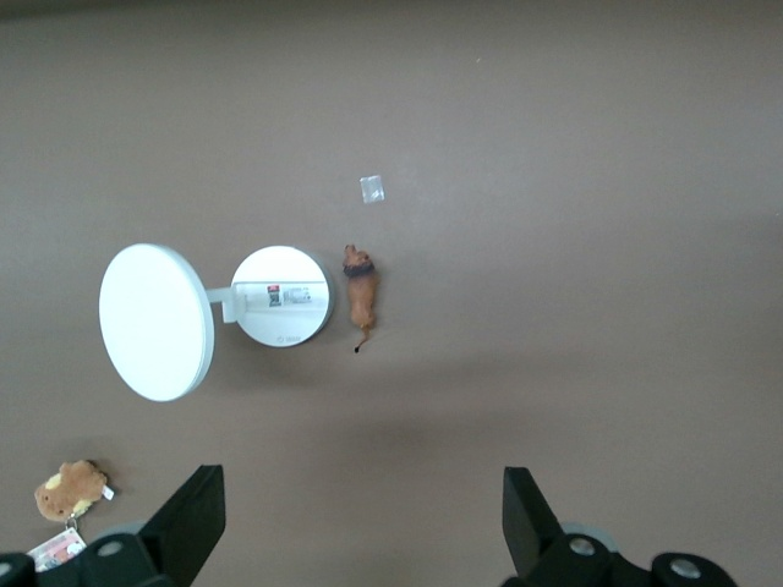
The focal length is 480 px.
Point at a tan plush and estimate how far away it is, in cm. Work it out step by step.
Location: (66, 495)
Edges: (55, 476), (86, 508)
Apparent size = √((86 - 55)² + (508 - 476)²) = 45 px
Real size ≈ 5.6 cm
Depth = focal length · real size / apparent size = 480 · 5.6 / 45 = 59.7 cm
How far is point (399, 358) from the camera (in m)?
0.580
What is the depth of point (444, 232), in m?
0.566
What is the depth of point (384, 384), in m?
0.584
